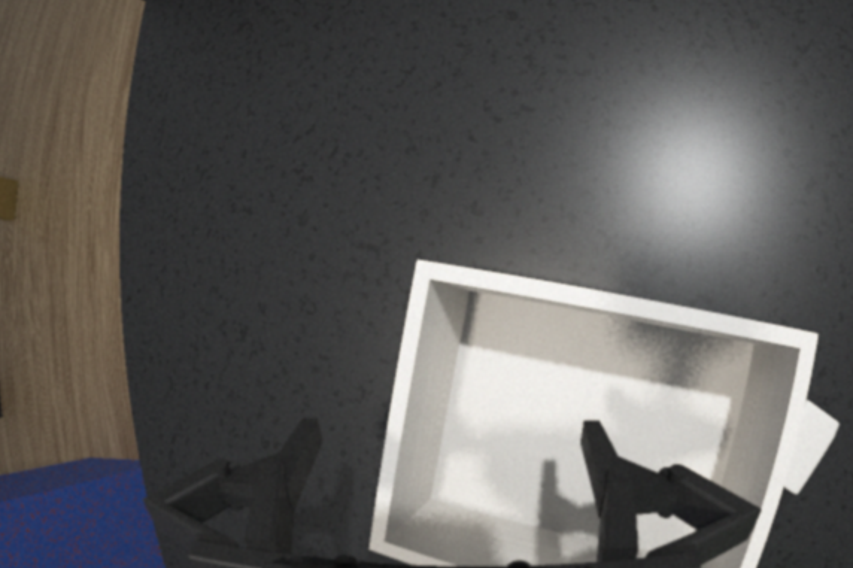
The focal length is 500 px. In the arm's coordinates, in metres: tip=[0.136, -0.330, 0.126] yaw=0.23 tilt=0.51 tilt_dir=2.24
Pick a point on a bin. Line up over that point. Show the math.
Bin: pixel (530, 401)
Where the gripper would land: (497, 401)
Gap right in the picture: about 0.014 m
Gap up in the picture: about 0.000 m
Picture right, in the arm's axes = (cos(yaw), sin(yaw)) = (cos(0.23), sin(0.23)) = (0.974, 0.228)
Picture up, in the arm's axes = (-sin(yaw), cos(yaw)) = (-0.228, 0.974)
Move = gap right * picture right + gap up * picture up = 0.014 * (0.974, 0.228) + 0.000 * (-0.228, 0.974) = (0.014, 0.003) m
Target = tip + move = (0.136, -0.330) + (0.014, 0.003) = (0.150, -0.327) m
Distance to move = sqrt(0.014^2 + 0.003^2) = 0.014 m
Lined up already (within 0.02 m)? 0.014 < 0.02, so yes
